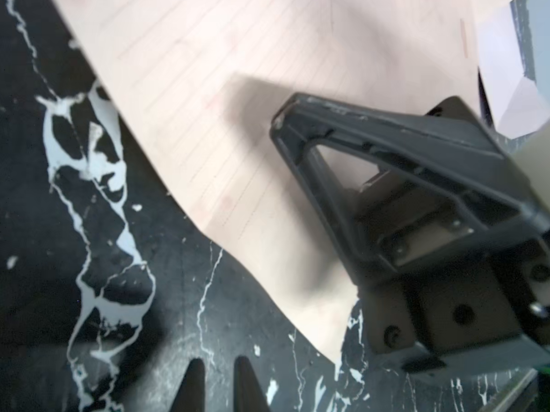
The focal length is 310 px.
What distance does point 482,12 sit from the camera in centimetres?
37.6

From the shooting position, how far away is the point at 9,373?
72 millimetres

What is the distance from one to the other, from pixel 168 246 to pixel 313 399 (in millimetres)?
107

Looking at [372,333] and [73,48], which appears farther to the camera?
[372,333]

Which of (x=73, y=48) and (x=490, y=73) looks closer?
(x=73, y=48)

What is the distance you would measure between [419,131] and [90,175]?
11.1cm

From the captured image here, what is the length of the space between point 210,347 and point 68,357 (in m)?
0.051

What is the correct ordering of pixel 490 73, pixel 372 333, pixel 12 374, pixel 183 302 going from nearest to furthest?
pixel 12 374 → pixel 183 302 → pixel 372 333 → pixel 490 73

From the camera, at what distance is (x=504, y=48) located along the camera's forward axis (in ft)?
1.554

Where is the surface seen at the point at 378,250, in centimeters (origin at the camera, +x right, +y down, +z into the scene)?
(3.8, 1.6, 12.8)

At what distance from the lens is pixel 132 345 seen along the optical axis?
96 millimetres

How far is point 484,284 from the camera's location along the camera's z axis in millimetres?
114

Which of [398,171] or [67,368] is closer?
[67,368]

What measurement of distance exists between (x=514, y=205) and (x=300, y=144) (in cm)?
6.6

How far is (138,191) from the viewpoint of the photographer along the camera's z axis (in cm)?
10.0

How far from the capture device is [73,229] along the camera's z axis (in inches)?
3.35

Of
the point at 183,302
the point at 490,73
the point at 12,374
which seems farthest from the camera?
the point at 490,73

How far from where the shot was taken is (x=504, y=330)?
0.107 meters

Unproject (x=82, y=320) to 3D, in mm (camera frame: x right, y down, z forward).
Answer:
(-59, 33, 85)

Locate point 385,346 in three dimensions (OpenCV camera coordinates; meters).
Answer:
(0.040, 0.049, 0.125)

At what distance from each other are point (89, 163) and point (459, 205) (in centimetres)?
12.1

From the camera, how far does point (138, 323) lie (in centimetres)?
9.8

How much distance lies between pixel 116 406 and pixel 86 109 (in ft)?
0.296
